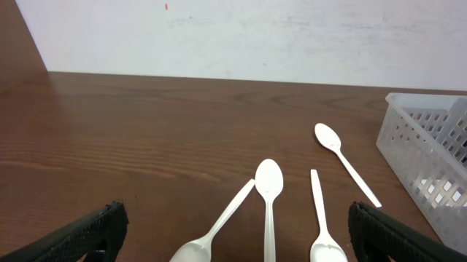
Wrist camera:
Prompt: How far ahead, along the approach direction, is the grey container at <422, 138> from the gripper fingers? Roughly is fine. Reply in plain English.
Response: About 7 inches, forward only.

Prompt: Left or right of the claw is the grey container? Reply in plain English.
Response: Pretty sure it's right.

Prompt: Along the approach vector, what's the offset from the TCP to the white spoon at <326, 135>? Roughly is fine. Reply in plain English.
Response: It's 11 inches.

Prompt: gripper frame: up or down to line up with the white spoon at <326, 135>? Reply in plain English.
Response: It's down in the gripper's frame.

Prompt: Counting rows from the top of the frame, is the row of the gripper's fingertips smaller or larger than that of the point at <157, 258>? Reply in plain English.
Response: The row number is smaller for the gripper's fingertips.

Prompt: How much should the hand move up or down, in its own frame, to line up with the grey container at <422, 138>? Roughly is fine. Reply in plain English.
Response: Move 2 inches down.

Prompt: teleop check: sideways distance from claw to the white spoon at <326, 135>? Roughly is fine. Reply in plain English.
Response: Approximately 6 inches right.

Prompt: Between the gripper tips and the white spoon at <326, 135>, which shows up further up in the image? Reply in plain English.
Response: In the image, the white spoon at <326, 135> appears further up.

